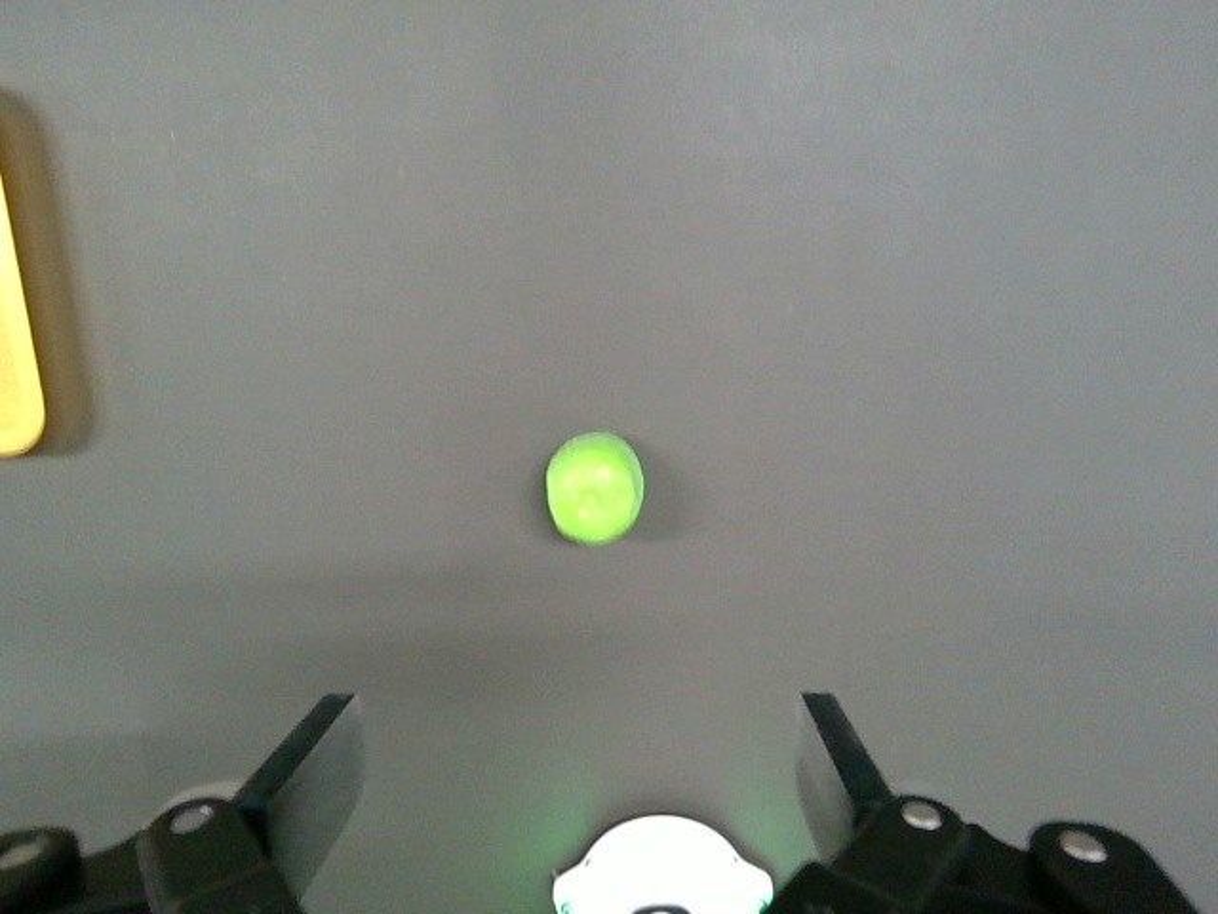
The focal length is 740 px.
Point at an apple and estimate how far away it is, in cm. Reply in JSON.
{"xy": [594, 486], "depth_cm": 50.4}
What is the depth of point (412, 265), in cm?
53.7
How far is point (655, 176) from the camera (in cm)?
52.1
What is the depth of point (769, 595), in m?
0.59
